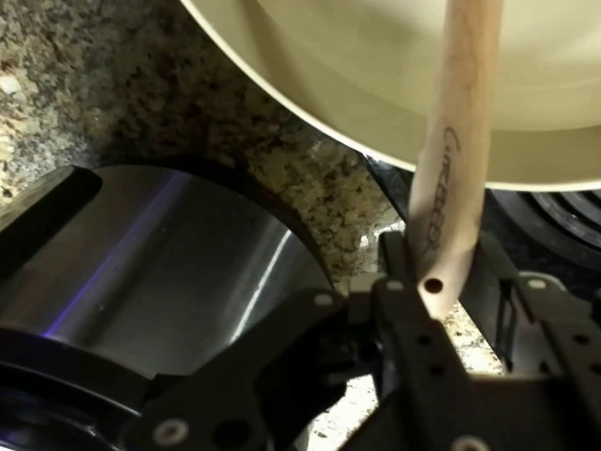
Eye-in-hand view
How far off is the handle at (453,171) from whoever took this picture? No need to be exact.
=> 14 cm
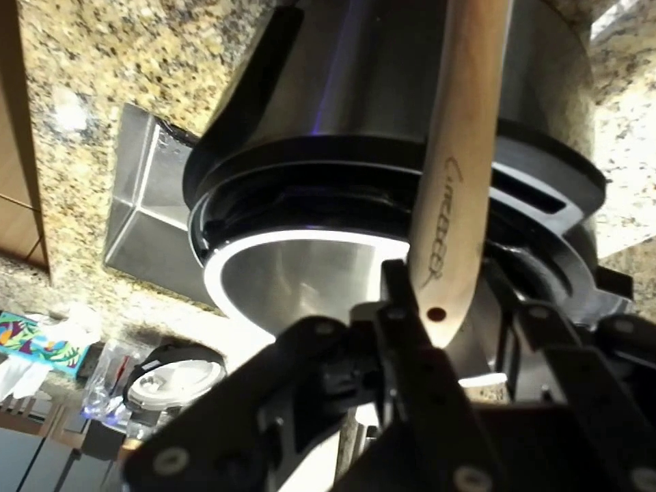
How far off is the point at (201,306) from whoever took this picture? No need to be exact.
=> 100 cm
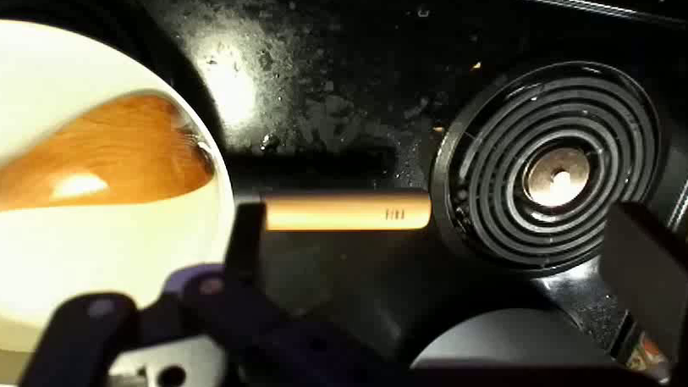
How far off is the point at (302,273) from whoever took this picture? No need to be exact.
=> 58 cm
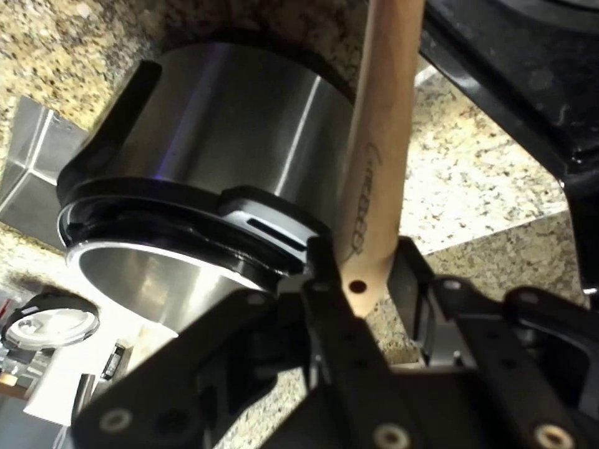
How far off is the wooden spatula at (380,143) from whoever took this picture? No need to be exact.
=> 15 cm
